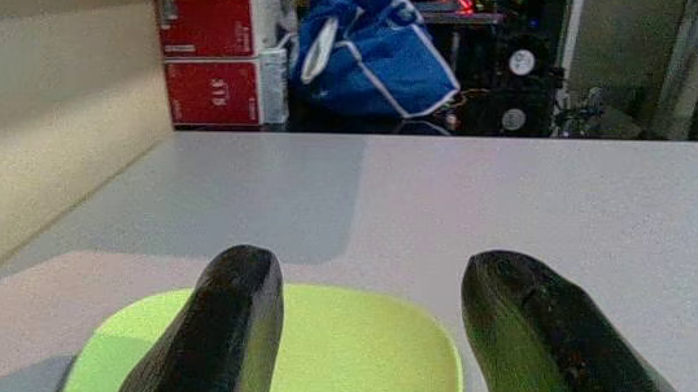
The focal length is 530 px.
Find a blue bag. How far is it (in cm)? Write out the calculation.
Position in the image: (370, 61)
Opposite edges: (300, 30), (444, 60)
Apparent span = √((444 - 300)² + (60 - 30)²) = 147 px
Real span ≈ 23.9 cm
Depth = focal length × real span / apparent span = 530 × 23.9 / 147 = 86.2 cm
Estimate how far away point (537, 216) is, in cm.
50.1
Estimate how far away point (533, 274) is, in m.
0.087
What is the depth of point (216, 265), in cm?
9.2
